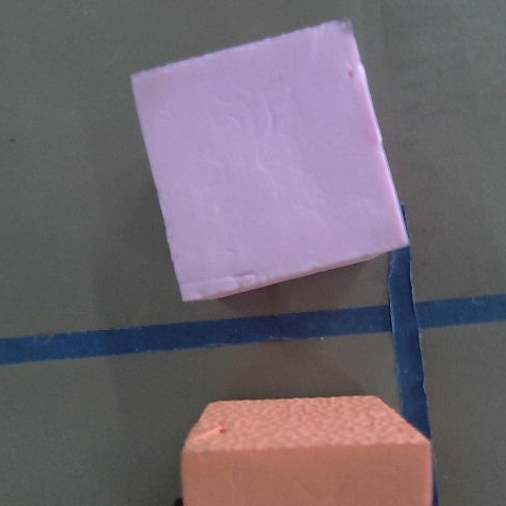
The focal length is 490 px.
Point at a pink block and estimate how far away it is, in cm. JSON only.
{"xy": [264, 142], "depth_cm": 13.1}
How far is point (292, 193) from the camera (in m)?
0.130
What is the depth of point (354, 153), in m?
0.129
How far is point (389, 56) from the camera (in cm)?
18.4
